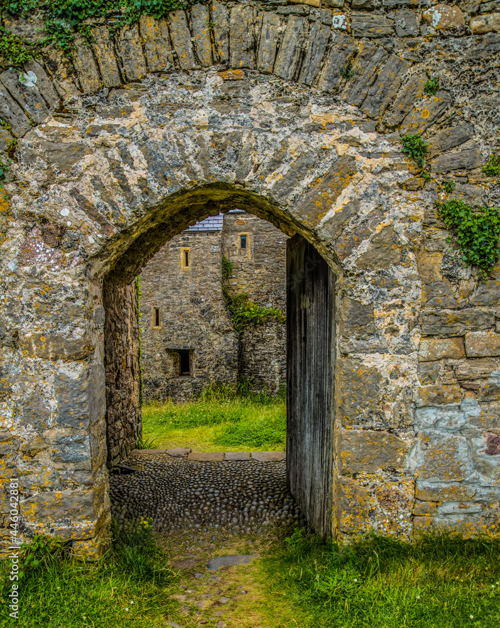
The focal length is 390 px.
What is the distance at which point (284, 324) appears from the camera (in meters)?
11.2

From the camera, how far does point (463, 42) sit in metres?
2.59

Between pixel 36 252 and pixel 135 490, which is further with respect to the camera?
pixel 135 490

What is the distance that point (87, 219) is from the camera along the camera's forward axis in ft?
8.59

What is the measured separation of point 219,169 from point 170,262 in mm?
9176

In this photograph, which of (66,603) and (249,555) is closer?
(66,603)

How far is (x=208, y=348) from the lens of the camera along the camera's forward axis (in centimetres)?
1116

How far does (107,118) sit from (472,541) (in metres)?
3.76

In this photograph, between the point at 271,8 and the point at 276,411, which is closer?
the point at 271,8

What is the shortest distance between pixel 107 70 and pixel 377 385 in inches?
109

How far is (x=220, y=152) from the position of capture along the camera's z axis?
262 centimetres

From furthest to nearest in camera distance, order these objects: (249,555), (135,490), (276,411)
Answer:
1. (276,411)
2. (135,490)
3. (249,555)

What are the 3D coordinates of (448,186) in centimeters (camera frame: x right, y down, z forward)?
(134, -86, 263)

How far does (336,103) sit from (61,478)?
3.12m

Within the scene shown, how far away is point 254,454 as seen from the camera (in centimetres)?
604

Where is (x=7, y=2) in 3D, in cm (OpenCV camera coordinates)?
(-155, -200, 251)

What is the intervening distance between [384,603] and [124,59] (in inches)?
147

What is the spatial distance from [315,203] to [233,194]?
0.77 metres

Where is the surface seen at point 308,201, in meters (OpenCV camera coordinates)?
(0.39, -0.75, 2.62)

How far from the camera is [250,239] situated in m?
11.9

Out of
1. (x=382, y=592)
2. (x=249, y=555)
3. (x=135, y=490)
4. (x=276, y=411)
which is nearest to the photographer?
(x=382, y=592)

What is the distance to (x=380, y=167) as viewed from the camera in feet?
8.64

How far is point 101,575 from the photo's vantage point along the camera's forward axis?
257 centimetres
